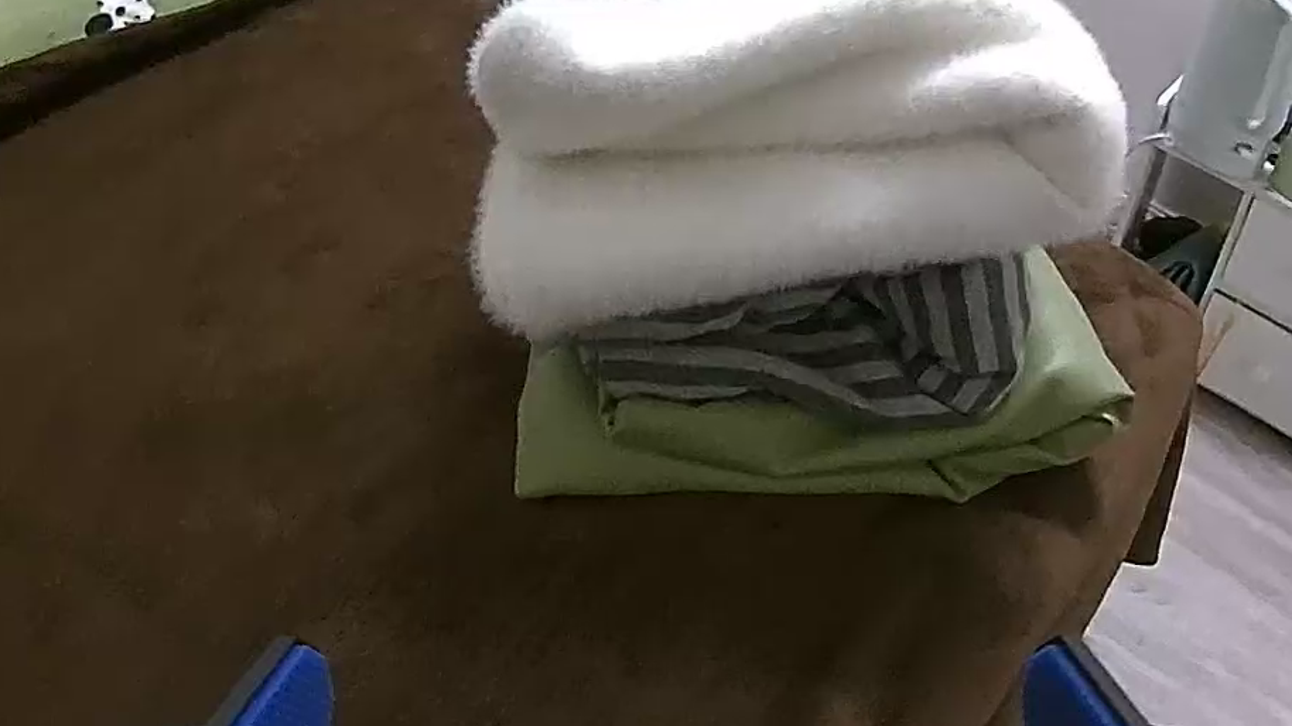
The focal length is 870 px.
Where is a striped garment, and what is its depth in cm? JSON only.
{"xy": [923, 345], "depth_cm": 35.8}
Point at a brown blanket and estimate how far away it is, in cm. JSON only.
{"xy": [161, 390], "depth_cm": 43.7}
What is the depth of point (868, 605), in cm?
34.5
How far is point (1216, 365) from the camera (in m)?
1.079
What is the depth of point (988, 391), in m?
0.358
